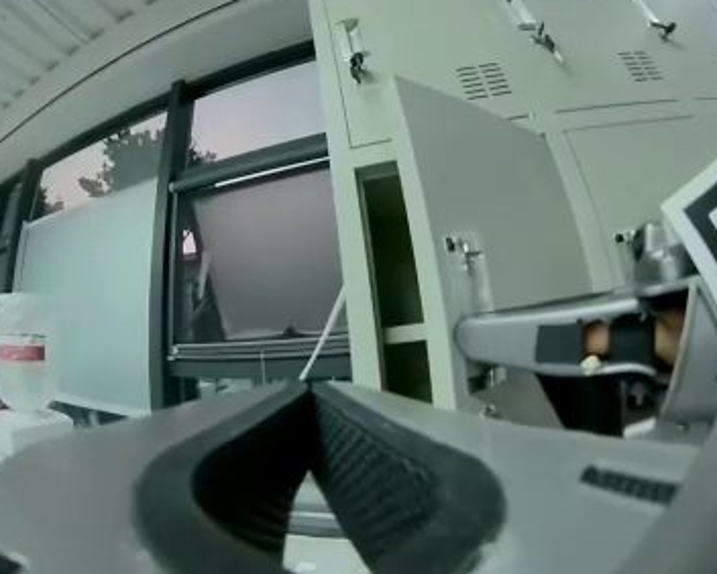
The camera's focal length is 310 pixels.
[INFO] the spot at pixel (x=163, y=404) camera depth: 110 cm
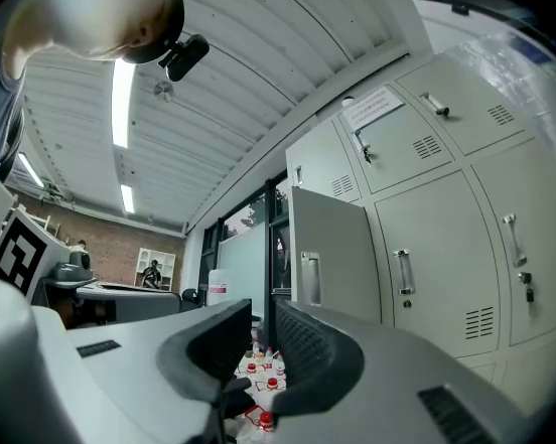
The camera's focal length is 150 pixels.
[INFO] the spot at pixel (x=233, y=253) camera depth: 252 cm
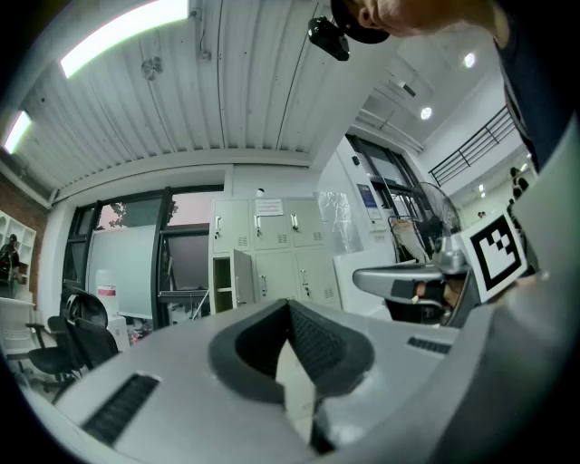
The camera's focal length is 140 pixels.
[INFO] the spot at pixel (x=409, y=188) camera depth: 317 cm
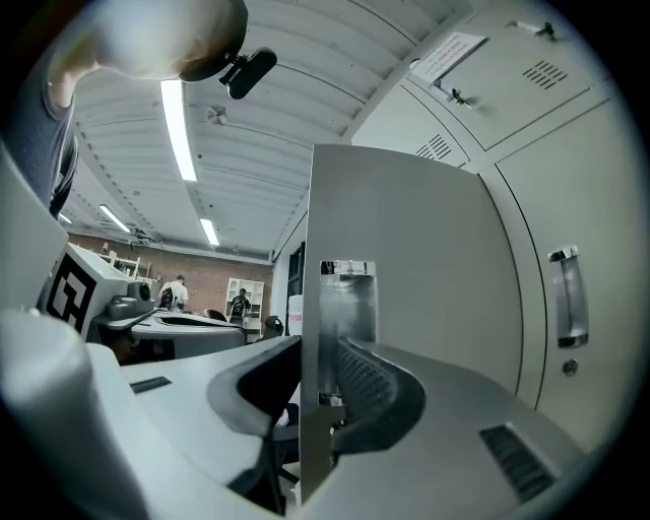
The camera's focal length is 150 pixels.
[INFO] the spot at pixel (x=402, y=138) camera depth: 30 cm
